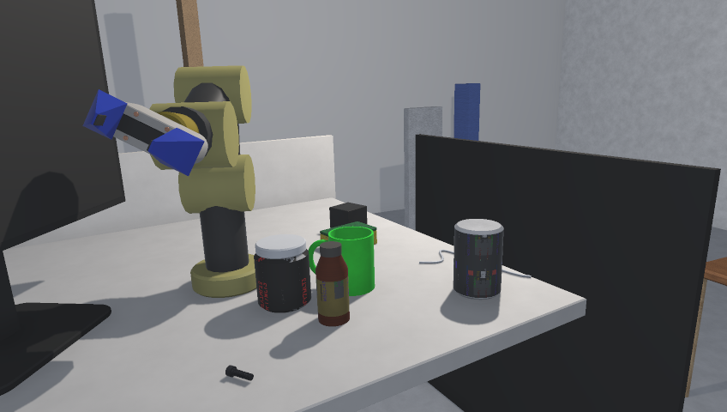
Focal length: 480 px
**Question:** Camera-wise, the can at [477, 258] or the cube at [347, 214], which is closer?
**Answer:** The can

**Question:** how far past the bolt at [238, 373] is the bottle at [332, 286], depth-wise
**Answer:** 10.1 cm

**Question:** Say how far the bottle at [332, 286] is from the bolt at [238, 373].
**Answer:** 16.5 cm

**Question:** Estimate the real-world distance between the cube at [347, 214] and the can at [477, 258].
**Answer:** 38.8 cm

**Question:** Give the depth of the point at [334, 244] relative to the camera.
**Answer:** 65.6 cm

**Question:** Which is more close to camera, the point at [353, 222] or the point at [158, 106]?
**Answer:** The point at [158, 106]

